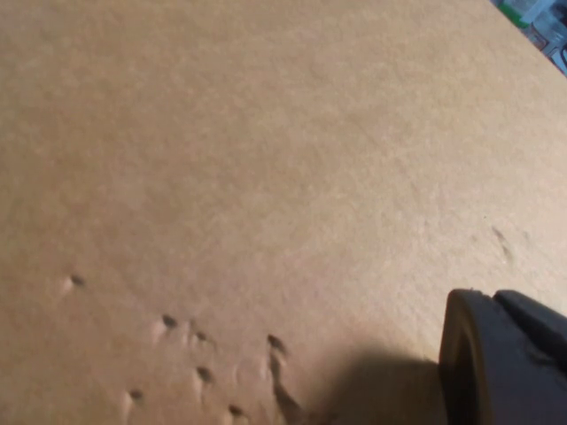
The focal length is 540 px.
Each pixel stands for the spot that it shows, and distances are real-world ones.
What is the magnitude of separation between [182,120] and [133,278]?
4.5cm

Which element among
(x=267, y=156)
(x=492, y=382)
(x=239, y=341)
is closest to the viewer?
(x=492, y=382)

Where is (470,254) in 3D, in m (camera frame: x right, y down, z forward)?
(0.049, 0.010, 0.144)

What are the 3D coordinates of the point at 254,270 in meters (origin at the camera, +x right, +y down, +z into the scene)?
(-0.007, 0.011, 0.115)

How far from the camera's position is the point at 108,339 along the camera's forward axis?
9.6 centimetres

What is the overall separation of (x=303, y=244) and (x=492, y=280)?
0.053 metres

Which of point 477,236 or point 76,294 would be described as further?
point 477,236

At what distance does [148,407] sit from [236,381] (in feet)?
0.055

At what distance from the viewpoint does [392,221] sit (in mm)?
140

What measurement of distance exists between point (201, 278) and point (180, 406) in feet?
0.084

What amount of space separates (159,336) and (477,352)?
5.6 cm

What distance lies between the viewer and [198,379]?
0.098 m

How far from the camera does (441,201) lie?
0.500ft

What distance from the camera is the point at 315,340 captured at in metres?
0.112

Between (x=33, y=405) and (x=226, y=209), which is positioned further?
(x=226, y=209)

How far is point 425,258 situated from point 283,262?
4.0 cm

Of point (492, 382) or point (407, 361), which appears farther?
point (407, 361)

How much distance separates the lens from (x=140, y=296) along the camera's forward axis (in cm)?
10.3

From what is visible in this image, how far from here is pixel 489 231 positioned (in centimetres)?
15.3

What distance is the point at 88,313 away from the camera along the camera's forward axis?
9.7cm

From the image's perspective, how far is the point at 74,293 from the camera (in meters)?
0.098

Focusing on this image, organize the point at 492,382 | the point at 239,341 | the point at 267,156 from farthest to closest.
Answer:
1. the point at 267,156
2. the point at 239,341
3. the point at 492,382

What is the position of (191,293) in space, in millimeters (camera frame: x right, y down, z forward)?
(-19, 15, 107)
